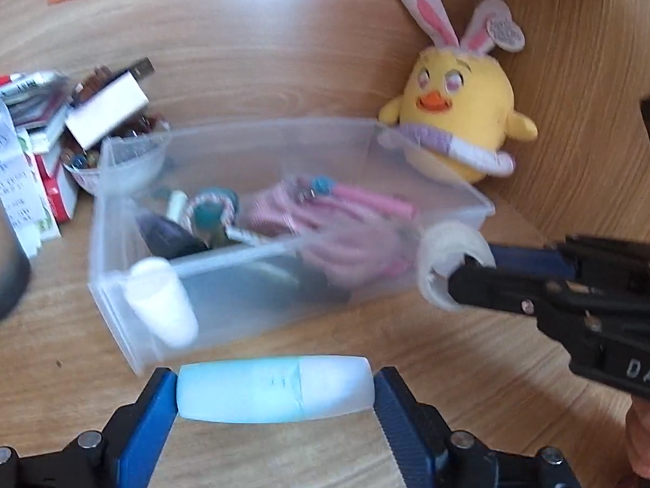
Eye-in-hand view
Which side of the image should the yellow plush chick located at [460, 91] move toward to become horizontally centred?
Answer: Left.
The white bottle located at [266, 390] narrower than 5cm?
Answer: Yes.
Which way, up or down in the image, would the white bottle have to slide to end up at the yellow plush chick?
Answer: Up.
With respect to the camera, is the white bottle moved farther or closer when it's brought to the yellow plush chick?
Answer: Farther.
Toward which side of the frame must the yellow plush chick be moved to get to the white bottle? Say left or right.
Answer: Left.
